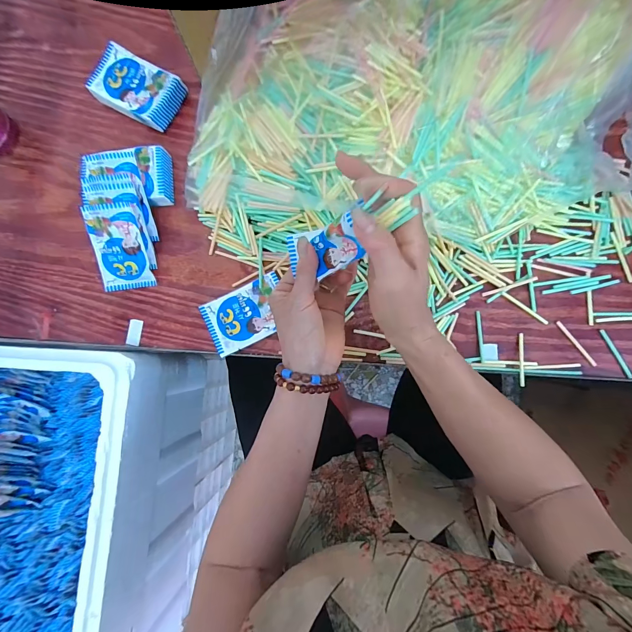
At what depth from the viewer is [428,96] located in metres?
0.345

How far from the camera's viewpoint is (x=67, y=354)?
39.1cm

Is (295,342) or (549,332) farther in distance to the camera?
(549,332)

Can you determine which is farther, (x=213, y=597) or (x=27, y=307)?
(x=27, y=307)

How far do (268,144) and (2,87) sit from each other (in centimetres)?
41.4

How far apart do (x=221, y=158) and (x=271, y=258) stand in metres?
0.133

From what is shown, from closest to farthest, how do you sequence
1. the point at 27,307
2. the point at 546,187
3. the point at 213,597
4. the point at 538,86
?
the point at 213,597
the point at 538,86
the point at 546,187
the point at 27,307

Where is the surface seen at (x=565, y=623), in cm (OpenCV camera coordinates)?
(15.0, 18.6, 19.4)

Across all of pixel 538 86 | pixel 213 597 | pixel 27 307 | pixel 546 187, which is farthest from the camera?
pixel 27 307

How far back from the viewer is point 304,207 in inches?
15.30

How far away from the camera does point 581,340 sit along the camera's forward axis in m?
0.374

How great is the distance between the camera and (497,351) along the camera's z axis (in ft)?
1.250

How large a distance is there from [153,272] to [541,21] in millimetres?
503

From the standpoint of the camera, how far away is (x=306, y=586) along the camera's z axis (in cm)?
24.3

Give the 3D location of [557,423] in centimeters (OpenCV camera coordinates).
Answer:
(59.0, 26.2, 78.7)

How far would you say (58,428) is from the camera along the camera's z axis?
0.510m

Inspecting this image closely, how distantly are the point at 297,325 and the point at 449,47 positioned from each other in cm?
33.7

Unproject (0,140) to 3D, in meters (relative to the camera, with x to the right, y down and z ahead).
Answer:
(-0.426, -0.237, 0.434)

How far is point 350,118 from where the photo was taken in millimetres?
351

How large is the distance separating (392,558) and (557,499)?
147 millimetres

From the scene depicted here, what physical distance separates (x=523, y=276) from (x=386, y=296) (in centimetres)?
22.9

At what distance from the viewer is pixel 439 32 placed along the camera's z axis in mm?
338

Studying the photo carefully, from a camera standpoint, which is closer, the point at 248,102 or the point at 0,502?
the point at 248,102
